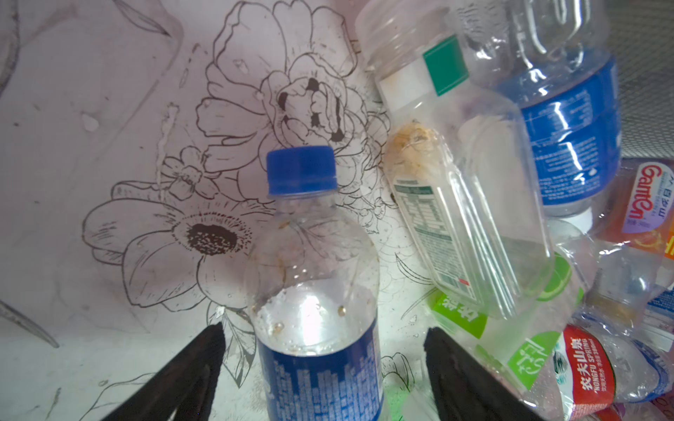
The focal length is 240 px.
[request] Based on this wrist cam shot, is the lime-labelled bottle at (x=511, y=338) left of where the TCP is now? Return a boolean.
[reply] False
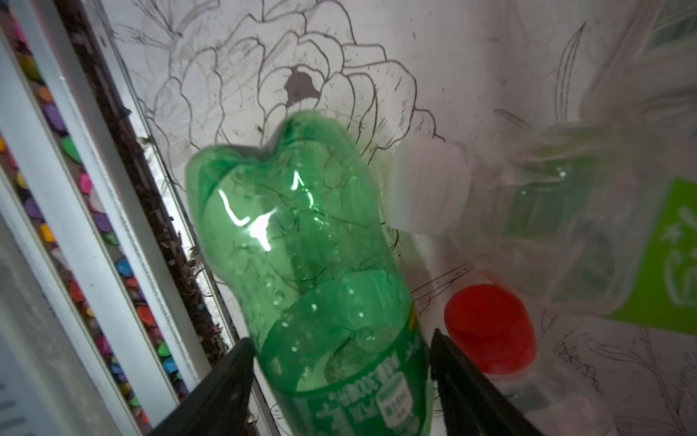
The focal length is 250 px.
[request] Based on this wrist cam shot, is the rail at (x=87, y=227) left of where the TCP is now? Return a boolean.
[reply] True
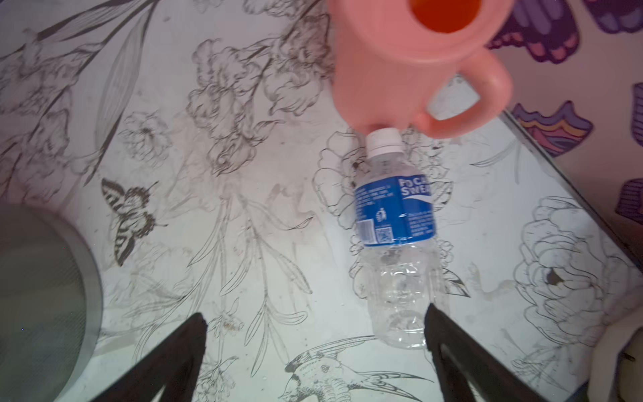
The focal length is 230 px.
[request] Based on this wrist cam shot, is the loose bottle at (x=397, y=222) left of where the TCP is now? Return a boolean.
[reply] False
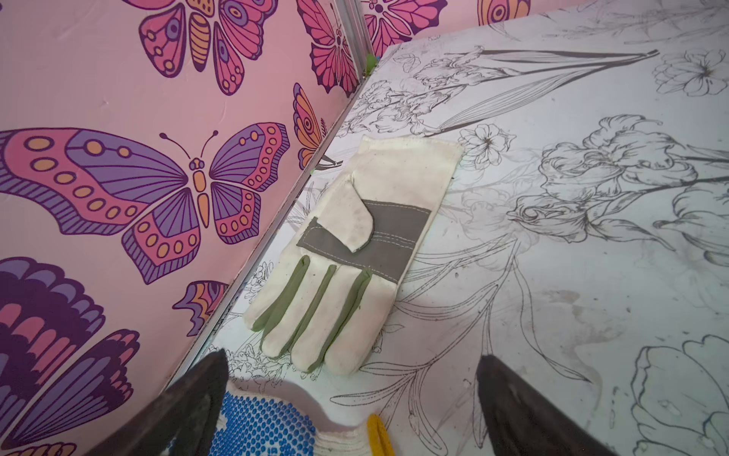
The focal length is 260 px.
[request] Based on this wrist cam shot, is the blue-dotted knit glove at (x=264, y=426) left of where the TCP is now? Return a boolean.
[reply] True
